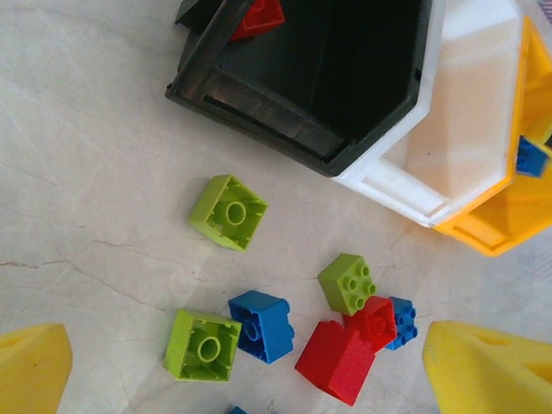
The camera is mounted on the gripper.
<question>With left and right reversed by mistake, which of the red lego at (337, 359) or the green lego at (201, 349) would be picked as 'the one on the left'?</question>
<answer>The red lego</answer>
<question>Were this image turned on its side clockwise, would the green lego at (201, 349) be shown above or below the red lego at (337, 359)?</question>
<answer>Above</answer>
